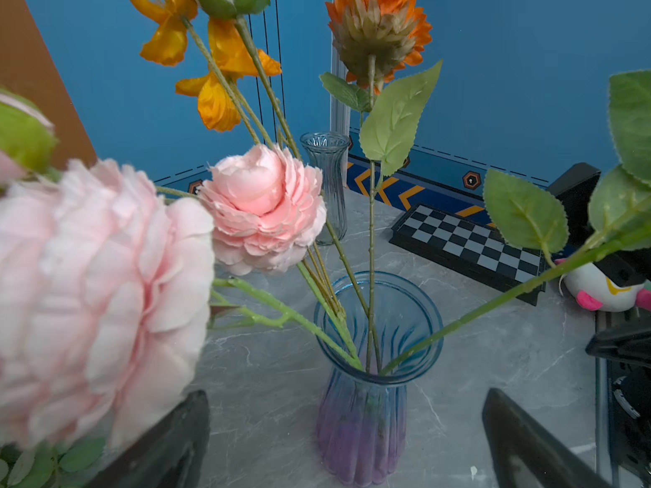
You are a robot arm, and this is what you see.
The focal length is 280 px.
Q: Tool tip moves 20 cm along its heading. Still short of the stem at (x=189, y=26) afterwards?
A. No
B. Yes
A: A
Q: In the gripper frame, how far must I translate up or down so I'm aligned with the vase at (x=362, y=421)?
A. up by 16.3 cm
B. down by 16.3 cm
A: B
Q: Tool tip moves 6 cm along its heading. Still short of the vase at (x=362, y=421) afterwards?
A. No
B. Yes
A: B
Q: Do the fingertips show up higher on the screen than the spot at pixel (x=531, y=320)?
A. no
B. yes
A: A
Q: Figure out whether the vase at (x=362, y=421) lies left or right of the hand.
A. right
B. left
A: A
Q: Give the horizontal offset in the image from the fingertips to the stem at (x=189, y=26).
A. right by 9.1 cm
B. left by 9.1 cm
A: B
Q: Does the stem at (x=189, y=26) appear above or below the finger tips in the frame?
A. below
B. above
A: B
